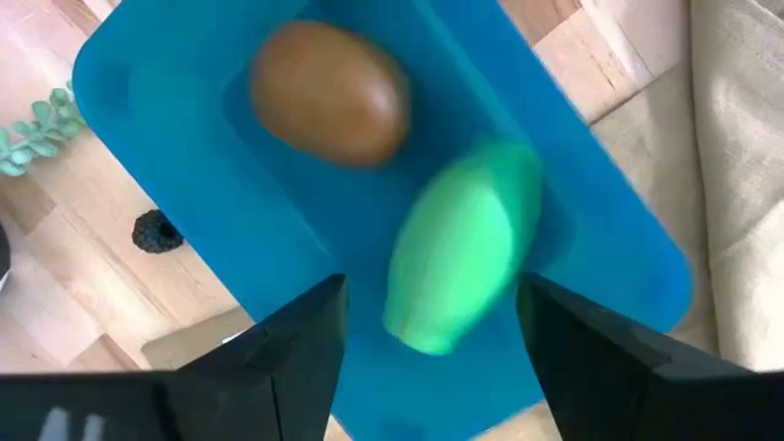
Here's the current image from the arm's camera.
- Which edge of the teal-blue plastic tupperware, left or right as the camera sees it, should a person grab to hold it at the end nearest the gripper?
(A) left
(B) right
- B
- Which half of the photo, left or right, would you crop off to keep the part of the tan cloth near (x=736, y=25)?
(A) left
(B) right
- A
